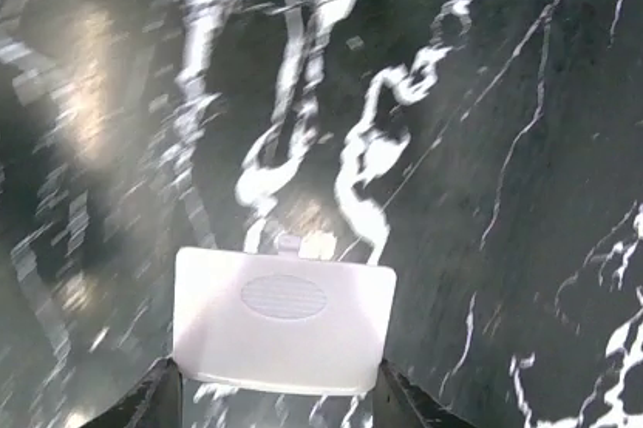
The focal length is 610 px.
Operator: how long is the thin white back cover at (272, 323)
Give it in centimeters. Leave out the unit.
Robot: 4.8
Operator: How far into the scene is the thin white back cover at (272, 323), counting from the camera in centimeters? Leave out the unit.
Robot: 13.6
